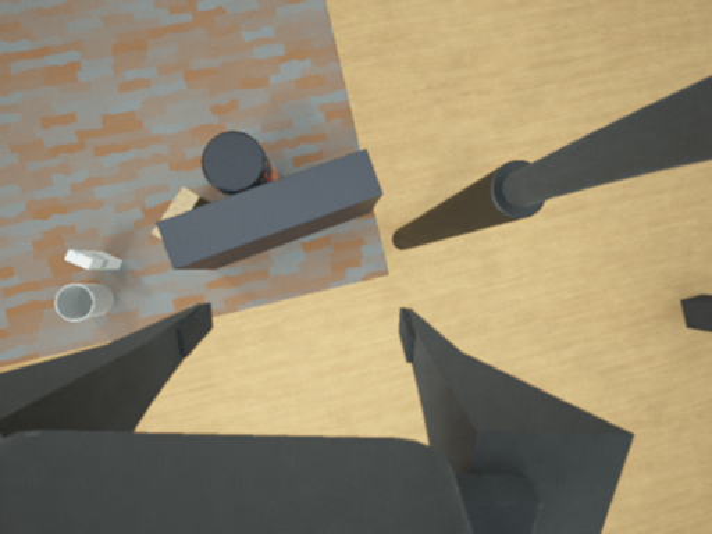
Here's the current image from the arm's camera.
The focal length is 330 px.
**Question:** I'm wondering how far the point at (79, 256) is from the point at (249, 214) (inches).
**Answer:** 9

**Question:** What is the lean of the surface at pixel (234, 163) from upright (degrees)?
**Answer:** 90

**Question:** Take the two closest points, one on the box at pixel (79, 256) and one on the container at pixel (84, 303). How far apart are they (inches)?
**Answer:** 1

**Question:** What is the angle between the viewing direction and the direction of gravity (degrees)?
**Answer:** 4

